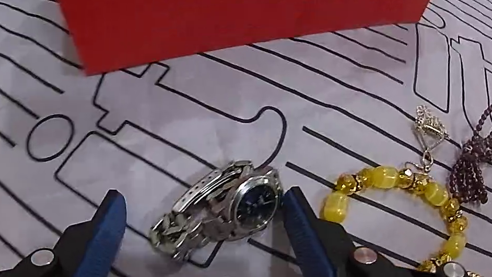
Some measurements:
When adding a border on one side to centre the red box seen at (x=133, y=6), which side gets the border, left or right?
left

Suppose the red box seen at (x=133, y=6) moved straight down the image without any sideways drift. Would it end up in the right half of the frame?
no

